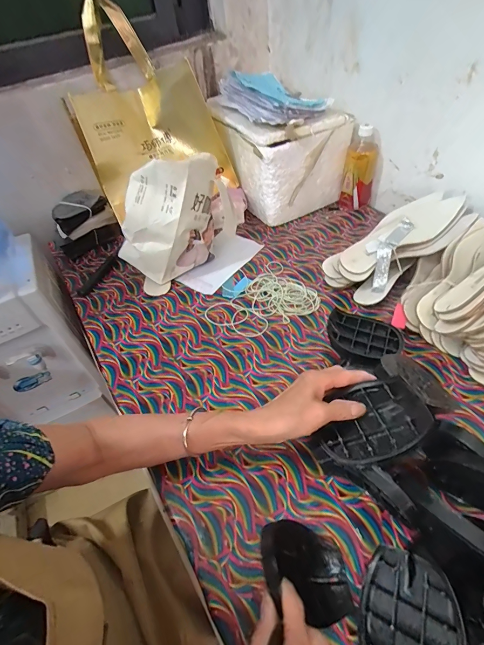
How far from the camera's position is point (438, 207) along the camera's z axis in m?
0.655

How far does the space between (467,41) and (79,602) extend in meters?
0.952

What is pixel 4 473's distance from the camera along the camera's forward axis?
26.6 cm

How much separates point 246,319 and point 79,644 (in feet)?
1.589

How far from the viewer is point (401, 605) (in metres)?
0.306

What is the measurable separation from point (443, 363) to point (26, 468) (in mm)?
584

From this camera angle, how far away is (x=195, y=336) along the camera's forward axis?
1.971ft

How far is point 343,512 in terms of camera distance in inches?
15.27

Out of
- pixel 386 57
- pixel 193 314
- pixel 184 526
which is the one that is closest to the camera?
pixel 184 526

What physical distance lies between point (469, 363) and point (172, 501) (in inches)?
18.88

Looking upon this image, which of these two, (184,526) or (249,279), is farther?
(249,279)

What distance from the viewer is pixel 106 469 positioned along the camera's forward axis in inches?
15.10

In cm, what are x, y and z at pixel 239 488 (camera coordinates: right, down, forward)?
(-0.4, 22.4, 41.8)

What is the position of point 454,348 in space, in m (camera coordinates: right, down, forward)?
(0.352, 0.044, 0.530)

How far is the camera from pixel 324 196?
869 mm

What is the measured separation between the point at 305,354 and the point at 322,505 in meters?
0.238

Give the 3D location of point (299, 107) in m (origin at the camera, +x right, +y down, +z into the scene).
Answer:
(0.125, -0.467, 0.715)

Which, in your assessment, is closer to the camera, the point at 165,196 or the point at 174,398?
the point at 174,398

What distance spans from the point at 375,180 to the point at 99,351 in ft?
2.515

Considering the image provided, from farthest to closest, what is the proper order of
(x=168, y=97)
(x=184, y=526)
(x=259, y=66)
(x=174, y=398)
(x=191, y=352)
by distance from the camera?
(x=259, y=66), (x=168, y=97), (x=191, y=352), (x=174, y=398), (x=184, y=526)

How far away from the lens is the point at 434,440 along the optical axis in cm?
35.9

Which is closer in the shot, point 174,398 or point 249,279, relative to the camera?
point 174,398

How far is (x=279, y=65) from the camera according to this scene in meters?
0.934
